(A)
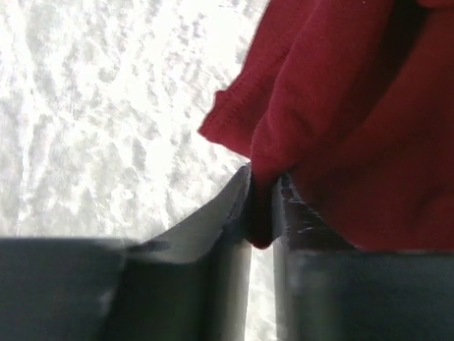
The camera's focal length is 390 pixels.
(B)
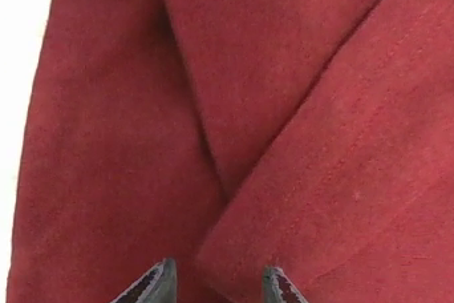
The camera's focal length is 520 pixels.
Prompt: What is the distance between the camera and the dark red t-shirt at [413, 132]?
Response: roughly 15.8 cm

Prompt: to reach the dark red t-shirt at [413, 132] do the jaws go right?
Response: yes

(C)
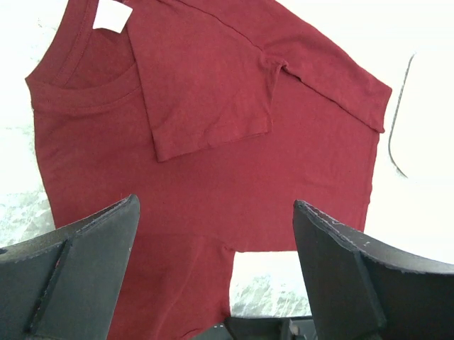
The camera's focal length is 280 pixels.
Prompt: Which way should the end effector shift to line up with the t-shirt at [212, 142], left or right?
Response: left

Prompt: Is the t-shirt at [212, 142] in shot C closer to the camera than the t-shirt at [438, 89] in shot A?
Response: no

